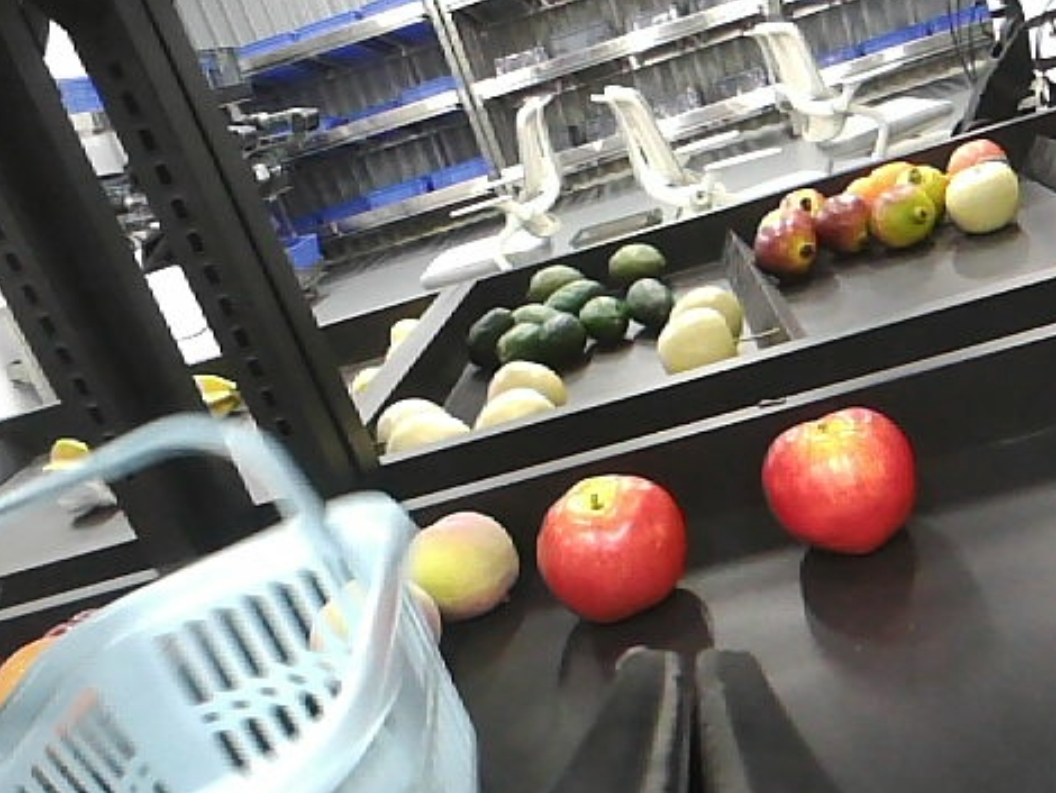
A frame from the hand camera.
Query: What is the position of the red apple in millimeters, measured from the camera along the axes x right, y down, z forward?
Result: 95, 11, 684
